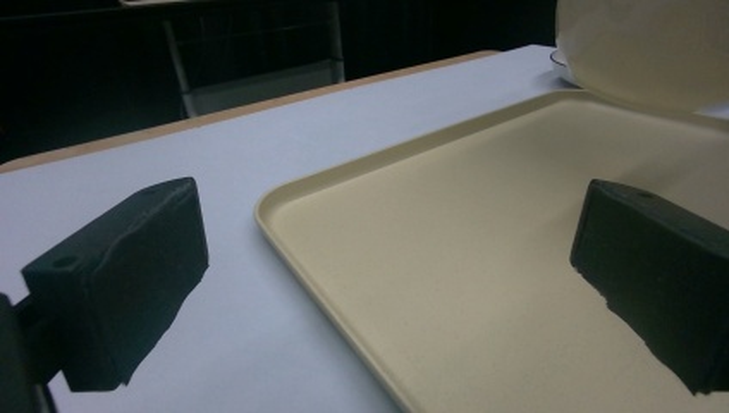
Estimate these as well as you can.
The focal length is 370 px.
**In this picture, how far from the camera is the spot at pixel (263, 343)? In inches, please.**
6.6in.

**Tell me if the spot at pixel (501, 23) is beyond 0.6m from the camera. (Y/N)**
Y.

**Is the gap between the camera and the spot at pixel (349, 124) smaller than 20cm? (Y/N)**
N.

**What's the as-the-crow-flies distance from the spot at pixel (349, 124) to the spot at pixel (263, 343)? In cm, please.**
27.0cm.

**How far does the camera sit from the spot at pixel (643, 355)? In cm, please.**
15.3cm.

